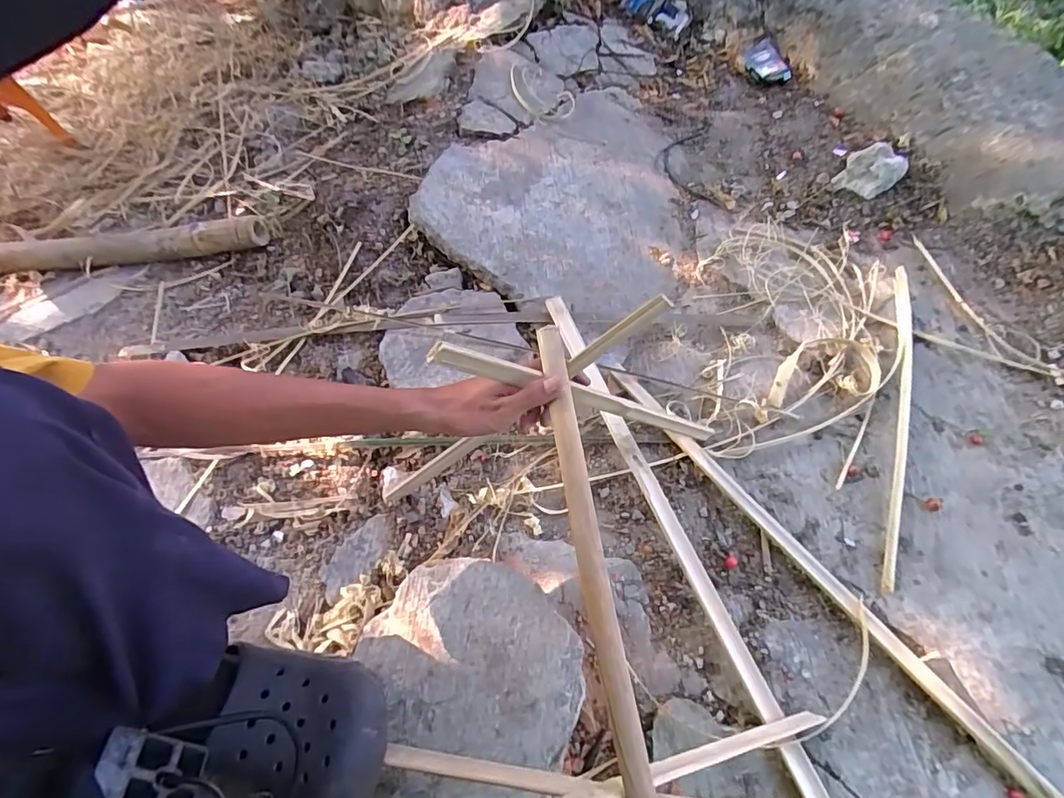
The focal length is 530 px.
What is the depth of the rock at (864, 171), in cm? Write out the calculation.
Edges: (830, 185), (908, 160)
Real size ≈ 14.2 cm
Apparent size = sqrt((908 - 830)^2 + (185 - 160)^2) = 82 px
Depth = focal length * real size / apparent size = 530 * 14.2 / 82 = 91.8 cm
